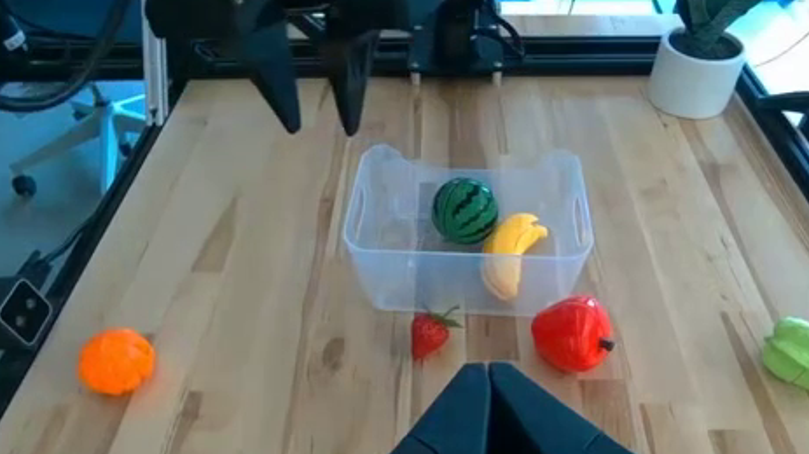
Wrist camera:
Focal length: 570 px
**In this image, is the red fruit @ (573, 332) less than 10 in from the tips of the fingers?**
no

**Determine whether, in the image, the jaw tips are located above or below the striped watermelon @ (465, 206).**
The jaw tips appear below the striped watermelon @ (465, 206) in the image.

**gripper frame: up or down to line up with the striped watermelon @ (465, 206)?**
It's down.

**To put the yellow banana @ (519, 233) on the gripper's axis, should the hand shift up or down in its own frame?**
Move the gripper down.

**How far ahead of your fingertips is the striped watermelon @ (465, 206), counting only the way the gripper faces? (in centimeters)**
About 42.4 cm.

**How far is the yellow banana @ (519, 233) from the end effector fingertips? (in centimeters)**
Looks like 40.0 cm.

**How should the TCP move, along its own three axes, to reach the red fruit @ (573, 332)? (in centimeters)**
Move 9.3 cm to the right, 12.7 cm down and 29.9 cm forward.

